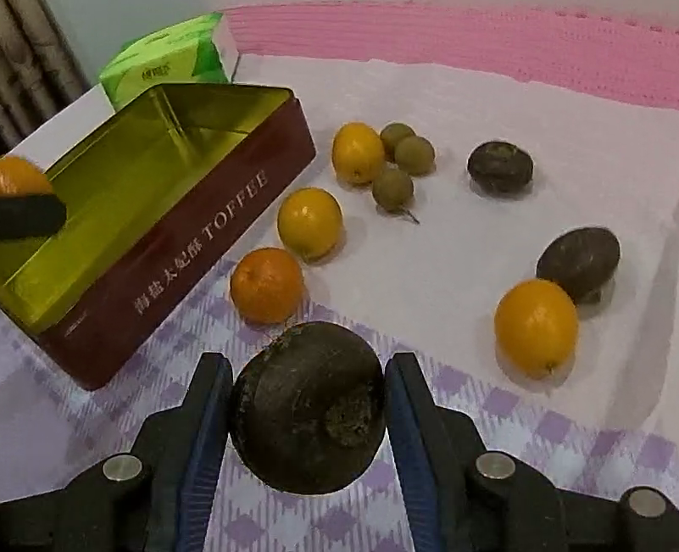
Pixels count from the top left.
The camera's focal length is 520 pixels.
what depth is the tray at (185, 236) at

11.4 in

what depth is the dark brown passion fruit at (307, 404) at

4.2 in

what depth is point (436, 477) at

3.0 in

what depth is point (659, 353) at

7.8 in

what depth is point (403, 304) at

10.2 in

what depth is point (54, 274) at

13.9 in

